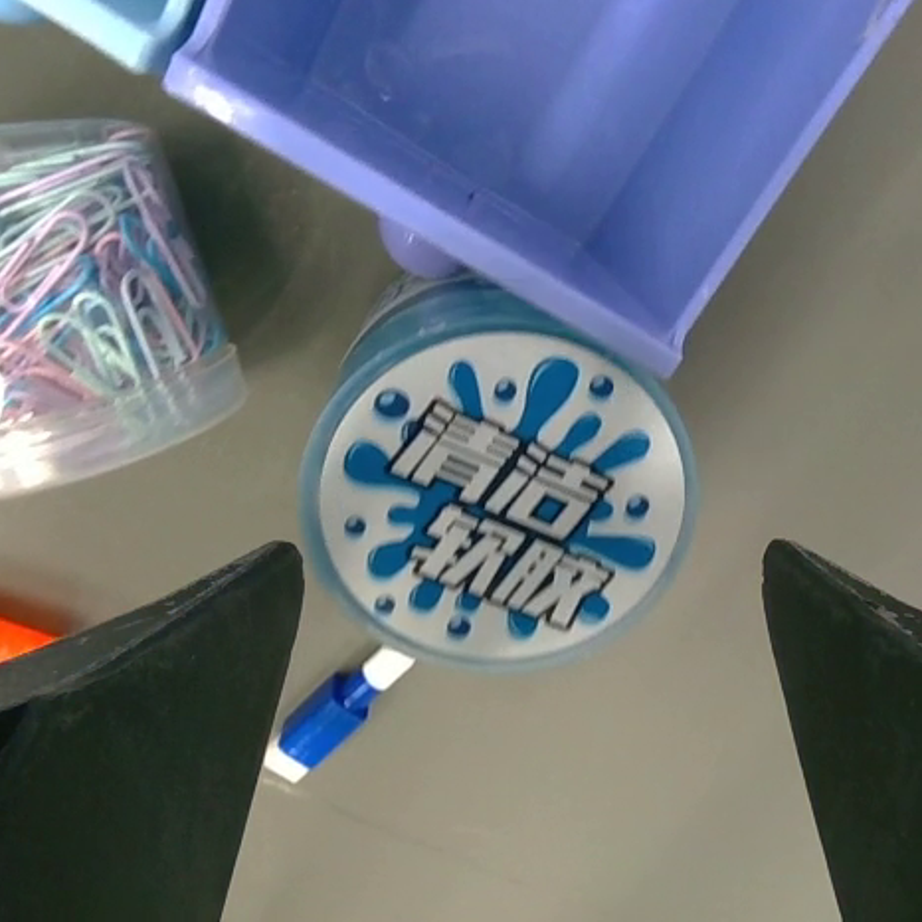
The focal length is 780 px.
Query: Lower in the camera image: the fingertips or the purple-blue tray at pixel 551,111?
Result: The fingertips are lower in the camera image.
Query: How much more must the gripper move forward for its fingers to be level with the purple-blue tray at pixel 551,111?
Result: Along the tool axis, the purple-blue tray at pixel 551,111 sits beyond the tool tip by 8 cm.
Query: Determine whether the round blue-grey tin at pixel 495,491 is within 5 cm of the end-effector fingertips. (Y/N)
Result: Y
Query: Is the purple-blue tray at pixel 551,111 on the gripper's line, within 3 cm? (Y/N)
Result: N
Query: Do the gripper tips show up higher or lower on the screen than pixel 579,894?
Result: In the camera image, the gripper tips appear higher than pixel 579,894.
